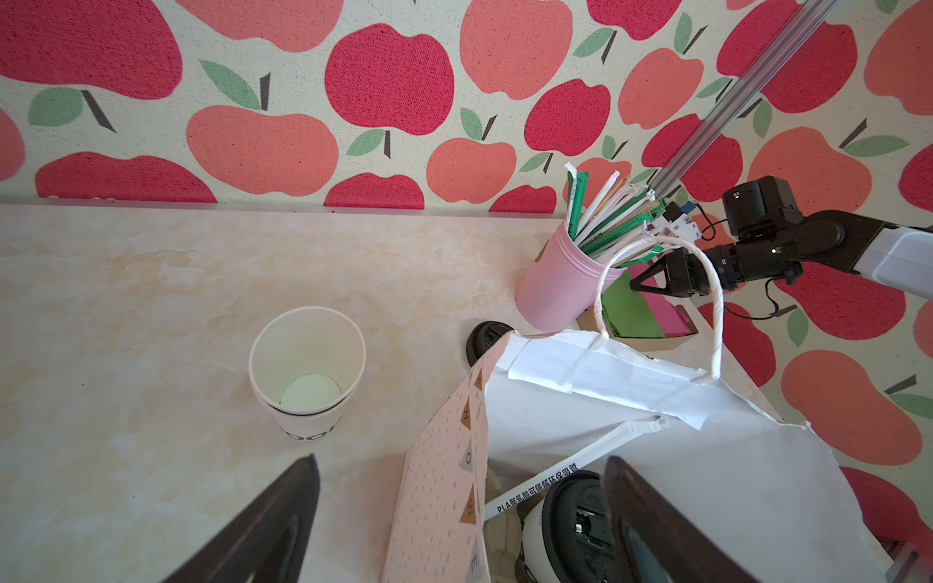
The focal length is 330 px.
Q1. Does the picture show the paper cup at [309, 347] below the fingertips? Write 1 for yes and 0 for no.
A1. 0

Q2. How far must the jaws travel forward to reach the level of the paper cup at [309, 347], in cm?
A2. 20.2 centimetres

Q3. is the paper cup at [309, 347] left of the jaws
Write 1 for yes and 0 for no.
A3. 1

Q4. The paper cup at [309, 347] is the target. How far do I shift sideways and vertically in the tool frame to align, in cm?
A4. left: 15.0 centimetres; down: 11.0 centimetres

